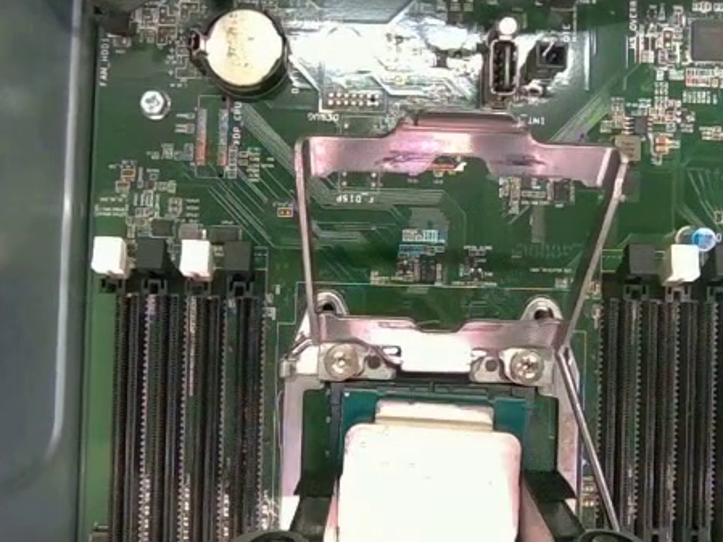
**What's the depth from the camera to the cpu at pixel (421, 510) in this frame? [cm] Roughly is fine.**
15

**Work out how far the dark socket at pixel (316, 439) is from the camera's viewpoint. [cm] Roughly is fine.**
17

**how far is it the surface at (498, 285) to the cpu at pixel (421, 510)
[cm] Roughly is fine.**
6

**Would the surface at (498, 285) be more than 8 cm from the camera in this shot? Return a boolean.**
true

